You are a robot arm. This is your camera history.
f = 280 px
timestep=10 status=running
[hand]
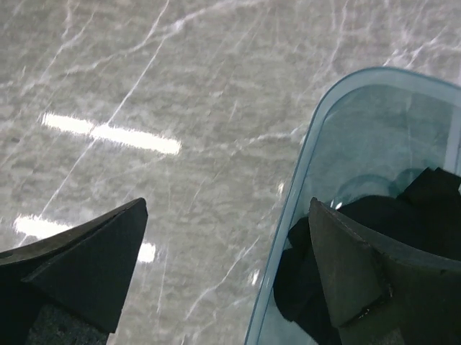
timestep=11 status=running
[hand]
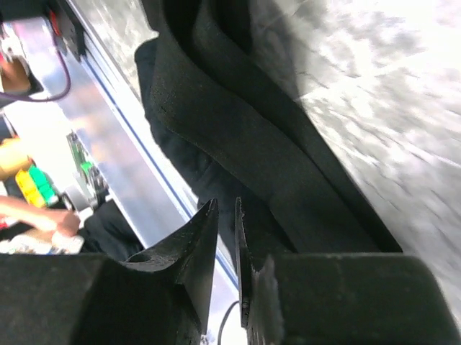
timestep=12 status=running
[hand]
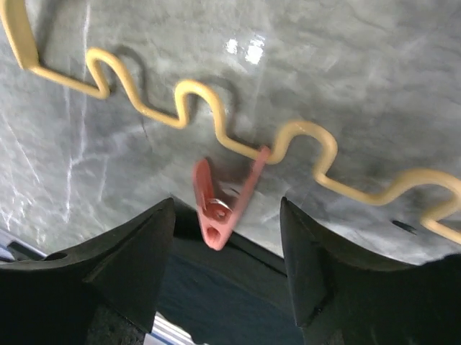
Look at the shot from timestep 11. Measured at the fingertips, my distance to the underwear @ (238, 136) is four centimetres.
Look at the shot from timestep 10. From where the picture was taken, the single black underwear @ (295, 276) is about twenty-nine centimetres away.
